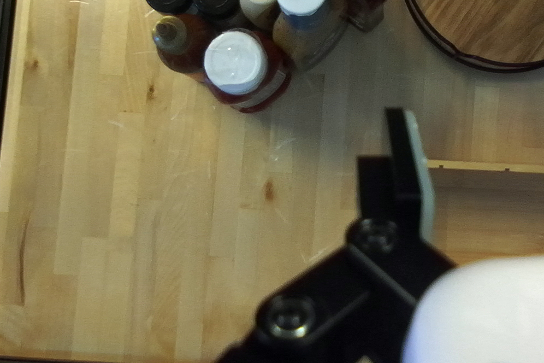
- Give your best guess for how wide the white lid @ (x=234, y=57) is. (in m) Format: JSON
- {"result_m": 0.055}
